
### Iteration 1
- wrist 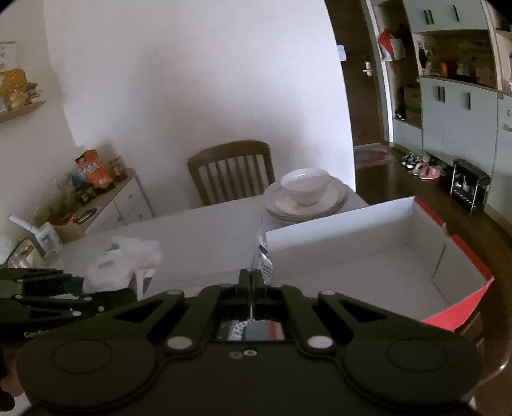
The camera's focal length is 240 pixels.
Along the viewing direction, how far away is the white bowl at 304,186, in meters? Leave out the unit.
0.54
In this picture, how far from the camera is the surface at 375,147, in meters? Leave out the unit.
2.80
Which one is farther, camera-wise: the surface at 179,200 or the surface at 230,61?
surface at 179,200

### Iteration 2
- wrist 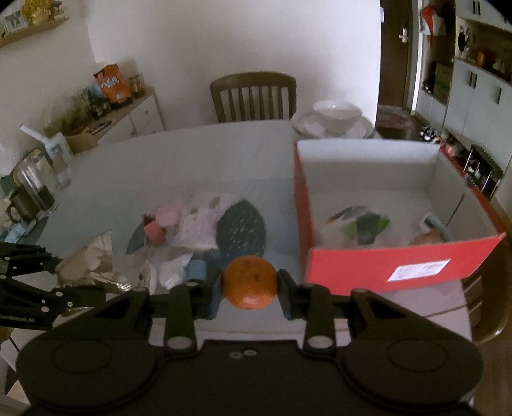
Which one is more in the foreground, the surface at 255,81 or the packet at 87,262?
packet at 87,262
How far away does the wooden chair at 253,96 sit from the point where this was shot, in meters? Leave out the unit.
1.19

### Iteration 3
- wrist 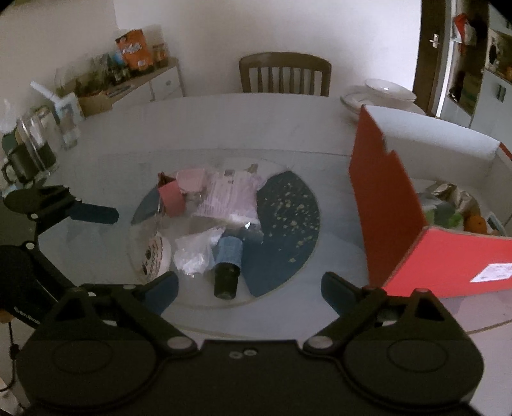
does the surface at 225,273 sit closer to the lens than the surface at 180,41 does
Yep.
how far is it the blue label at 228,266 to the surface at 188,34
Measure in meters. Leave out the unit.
1.32

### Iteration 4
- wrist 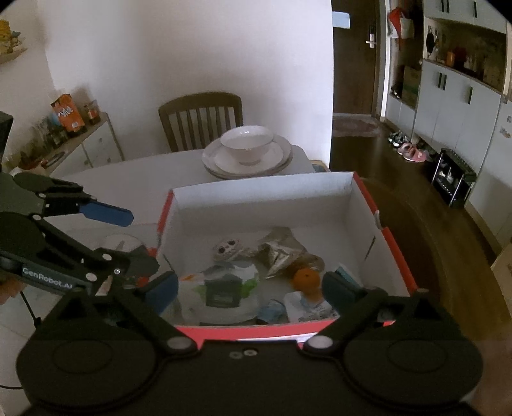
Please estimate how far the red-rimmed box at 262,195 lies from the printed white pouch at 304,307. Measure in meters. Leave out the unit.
0.17
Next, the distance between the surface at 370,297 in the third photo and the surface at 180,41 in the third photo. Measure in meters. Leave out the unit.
1.43
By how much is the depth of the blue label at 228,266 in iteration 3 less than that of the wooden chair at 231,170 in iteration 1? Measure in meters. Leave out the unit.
1.11
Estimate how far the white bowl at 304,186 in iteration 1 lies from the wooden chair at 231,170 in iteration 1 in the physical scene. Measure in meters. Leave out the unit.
0.84
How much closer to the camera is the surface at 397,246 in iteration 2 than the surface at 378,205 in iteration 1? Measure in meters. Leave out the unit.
0.05
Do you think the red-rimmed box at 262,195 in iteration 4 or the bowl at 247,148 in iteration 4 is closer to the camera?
red-rimmed box
